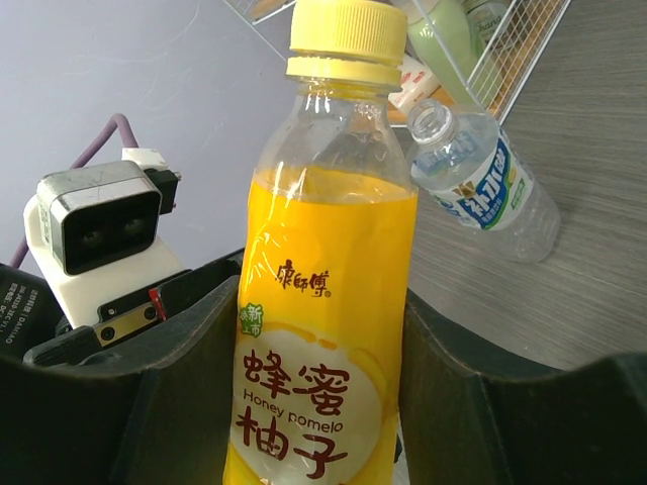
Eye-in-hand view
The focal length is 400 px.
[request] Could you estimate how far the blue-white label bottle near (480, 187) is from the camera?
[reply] Approx. 29.0 cm.
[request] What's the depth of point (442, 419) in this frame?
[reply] Approx. 8.2 cm.
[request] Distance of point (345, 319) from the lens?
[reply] Approx. 10.2 cm.
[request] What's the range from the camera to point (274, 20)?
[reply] Approx. 68.3 cm.
